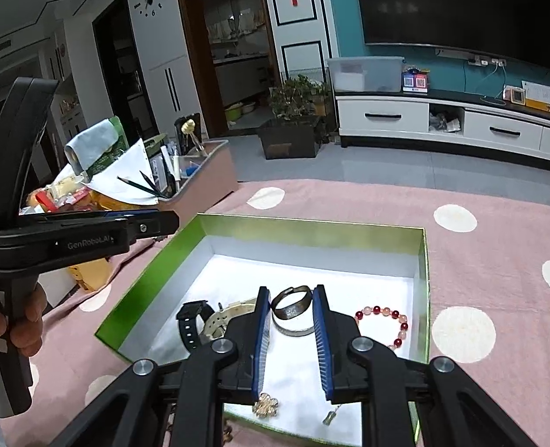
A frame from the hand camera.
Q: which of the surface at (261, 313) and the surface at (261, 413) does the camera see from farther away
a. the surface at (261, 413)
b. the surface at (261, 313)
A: a
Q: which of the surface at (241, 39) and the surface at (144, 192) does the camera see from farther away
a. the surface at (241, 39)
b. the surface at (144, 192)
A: a
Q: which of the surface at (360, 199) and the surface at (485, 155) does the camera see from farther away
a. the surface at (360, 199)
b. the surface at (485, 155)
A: b
